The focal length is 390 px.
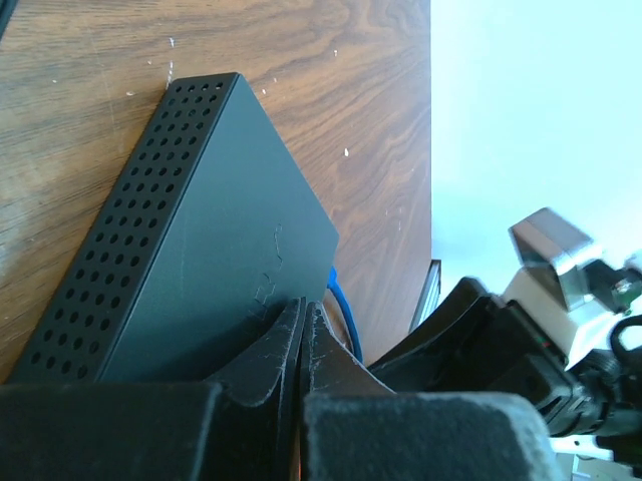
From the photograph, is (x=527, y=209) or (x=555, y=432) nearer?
(x=555, y=432)

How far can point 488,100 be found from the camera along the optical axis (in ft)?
1.946

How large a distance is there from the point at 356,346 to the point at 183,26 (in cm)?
23.8

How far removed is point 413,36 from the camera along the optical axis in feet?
1.431

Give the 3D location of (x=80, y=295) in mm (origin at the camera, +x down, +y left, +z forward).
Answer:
(12, 56, 87)

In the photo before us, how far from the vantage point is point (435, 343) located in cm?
23.8

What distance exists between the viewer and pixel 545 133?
0.584m

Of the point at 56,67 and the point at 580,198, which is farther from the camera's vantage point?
the point at 580,198

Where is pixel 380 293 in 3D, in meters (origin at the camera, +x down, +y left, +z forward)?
(0.047, -0.051, 0.376)

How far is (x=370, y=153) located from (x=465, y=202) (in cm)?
41.5

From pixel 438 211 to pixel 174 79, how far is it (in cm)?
63.1

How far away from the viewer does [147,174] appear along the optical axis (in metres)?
0.100

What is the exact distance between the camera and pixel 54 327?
85 millimetres

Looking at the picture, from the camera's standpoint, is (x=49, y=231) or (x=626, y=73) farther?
(x=626, y=73)

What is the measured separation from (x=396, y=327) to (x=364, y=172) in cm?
22.7

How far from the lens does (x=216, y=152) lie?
103 mm

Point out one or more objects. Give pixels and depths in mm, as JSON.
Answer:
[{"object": "switch", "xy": [202, 251], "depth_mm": 101}]

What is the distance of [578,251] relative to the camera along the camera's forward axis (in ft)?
0.598
